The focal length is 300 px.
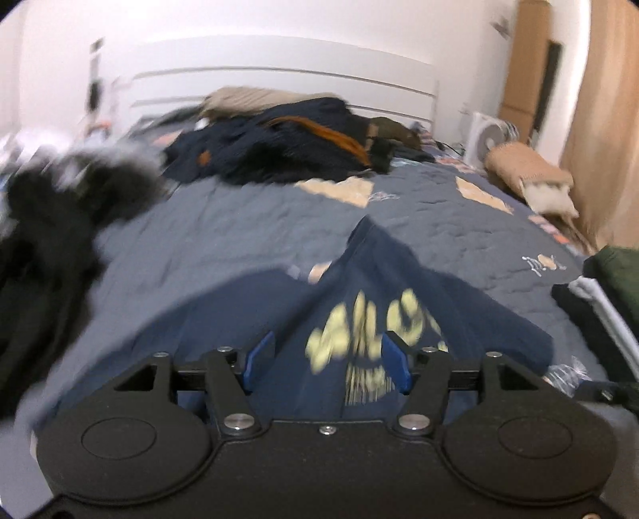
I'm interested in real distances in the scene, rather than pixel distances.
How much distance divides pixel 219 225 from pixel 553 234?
928mm

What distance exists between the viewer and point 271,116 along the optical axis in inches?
30.38

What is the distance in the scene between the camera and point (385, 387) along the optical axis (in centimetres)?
27.3

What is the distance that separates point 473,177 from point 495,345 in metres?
1.02

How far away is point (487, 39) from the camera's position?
135.7 centimetres

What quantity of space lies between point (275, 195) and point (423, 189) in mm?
454

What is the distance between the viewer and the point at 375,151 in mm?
918

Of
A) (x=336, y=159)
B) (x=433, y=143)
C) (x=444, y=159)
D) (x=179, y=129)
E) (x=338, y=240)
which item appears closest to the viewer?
(x=338, y=240)

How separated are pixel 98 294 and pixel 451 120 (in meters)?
2.01

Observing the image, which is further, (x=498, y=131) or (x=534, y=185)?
(x=498, y=131)

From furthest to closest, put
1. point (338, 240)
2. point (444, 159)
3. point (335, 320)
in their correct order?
point (444, 159) → point (338, 240) → point (335, 320)

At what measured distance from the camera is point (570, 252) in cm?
65.2

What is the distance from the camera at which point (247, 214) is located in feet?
1.82

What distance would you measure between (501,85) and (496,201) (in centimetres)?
136.0

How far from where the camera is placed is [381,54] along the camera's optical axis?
135.4 centimetres

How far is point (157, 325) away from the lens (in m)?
0.28

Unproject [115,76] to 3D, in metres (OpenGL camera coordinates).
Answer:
(-1.235, 1.080, -1.144)

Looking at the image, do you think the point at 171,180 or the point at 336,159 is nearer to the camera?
the point at 171,180

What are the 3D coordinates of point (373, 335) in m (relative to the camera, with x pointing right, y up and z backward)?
(0.053, -0.084, -0.329)

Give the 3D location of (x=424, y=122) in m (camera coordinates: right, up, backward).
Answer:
(0.594, 0.845, -1.602)

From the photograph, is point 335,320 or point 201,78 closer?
point 335,320

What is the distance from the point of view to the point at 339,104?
895mm

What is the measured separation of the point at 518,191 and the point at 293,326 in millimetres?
1397
